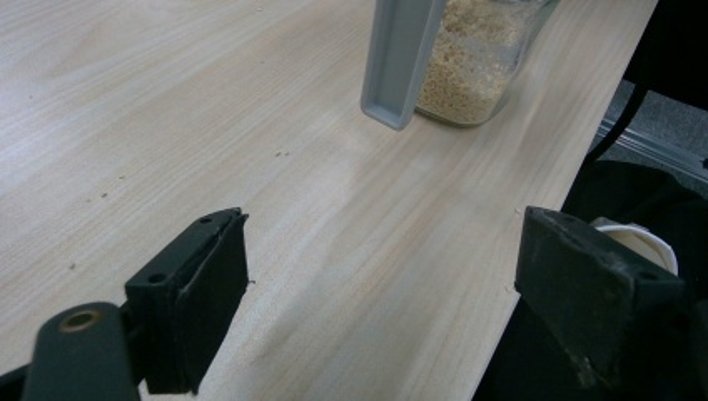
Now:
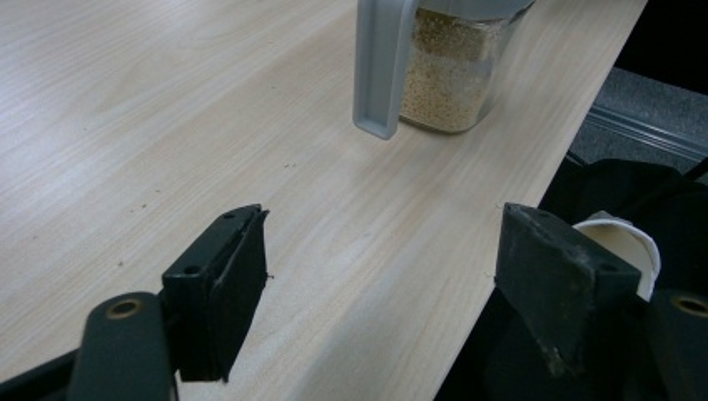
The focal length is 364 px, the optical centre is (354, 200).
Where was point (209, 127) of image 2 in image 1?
[186, 104]
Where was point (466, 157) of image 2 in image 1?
[481, 154]
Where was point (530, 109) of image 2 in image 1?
[546, 104]
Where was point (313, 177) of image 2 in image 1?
[309, 169]
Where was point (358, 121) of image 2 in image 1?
[366, 106]
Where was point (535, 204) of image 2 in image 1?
[557, 208]
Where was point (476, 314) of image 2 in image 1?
[498, 336]
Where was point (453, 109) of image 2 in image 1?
[471, 99]
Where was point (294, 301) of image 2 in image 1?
[288, 317]
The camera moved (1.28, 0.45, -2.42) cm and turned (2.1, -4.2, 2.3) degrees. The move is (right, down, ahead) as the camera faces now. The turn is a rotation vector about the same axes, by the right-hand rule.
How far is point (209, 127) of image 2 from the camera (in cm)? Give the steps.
Match in image 1: (186, 104)
Lens distortion: small
Corrected for the turn = (186, 104) rotated by (-2.1, 4.2, -2.3) degrees = (215, 127)
Shift in x = 215 - 209 = 6 px, too small to triangulate
Depth by eye ≈ 21.2 cm
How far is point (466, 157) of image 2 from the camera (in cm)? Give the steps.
Match in image 1: (481, 154)
Lens distortion: small
Corrected for the turn = (481, 154) rotated by (-2.1, 4.2, -2.3) degrees = (509, 161)
Shift in x = 509 - 466 = 43 px
Pixels from centre = 509 - 354 = 155 px
Depth = (focal length * move right - pixels from centre * move ahead) / shift = (364 * 1.28 - 155 * (-2.42)) / 43 = (465.92 - (-375.1)) / 43 = 841.02 / 43 = 19.6 cm
